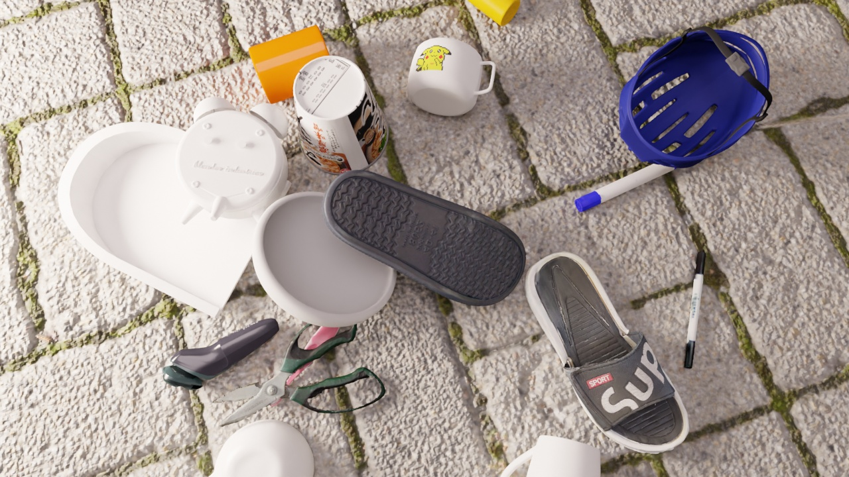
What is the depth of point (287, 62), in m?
0.79
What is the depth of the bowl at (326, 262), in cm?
72.9
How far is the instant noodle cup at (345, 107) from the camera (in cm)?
77.3
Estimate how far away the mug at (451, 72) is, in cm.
79.4
